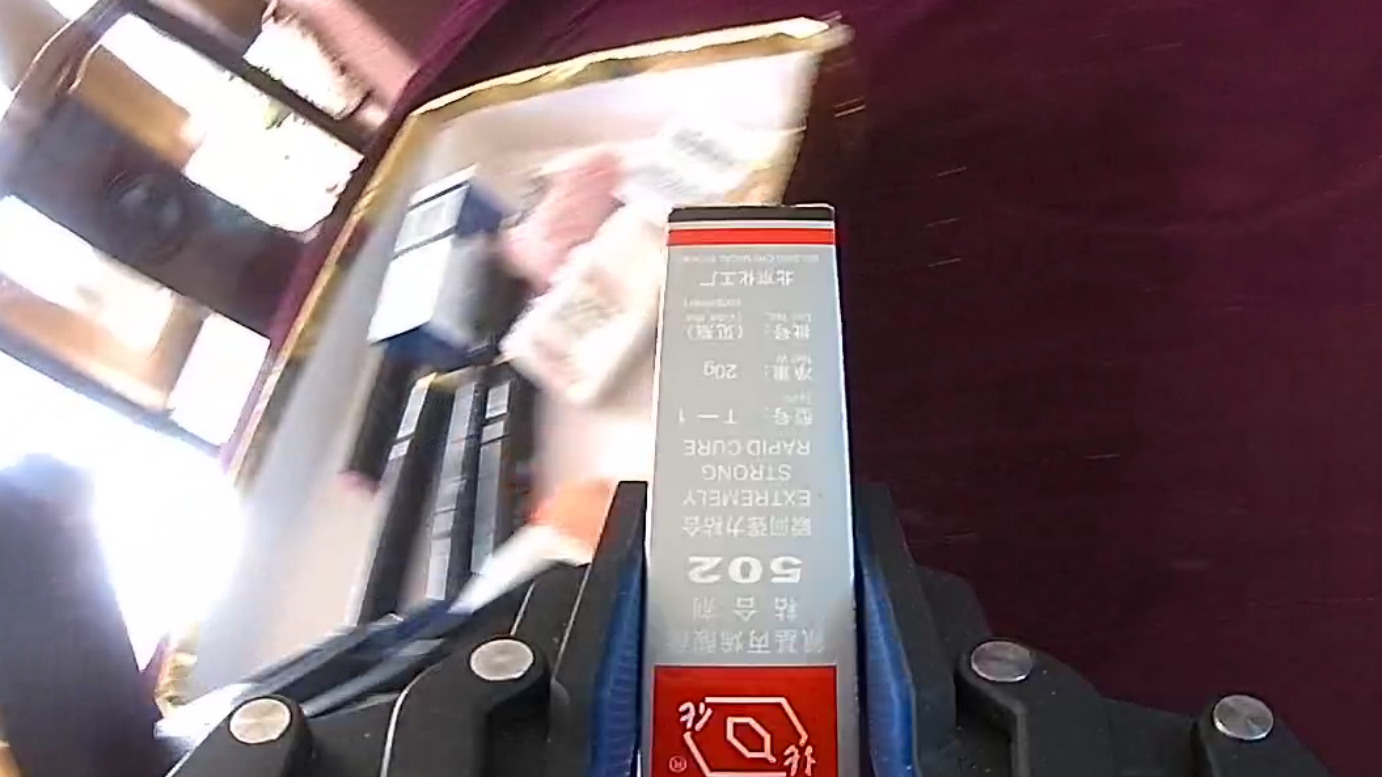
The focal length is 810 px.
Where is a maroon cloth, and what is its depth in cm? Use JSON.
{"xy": [1180, 104], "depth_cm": 20.4}
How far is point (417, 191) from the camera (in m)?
0.359
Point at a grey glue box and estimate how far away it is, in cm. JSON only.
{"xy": [751, 484], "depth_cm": 10.5}
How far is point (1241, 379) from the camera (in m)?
0.164
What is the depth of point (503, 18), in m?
0.424
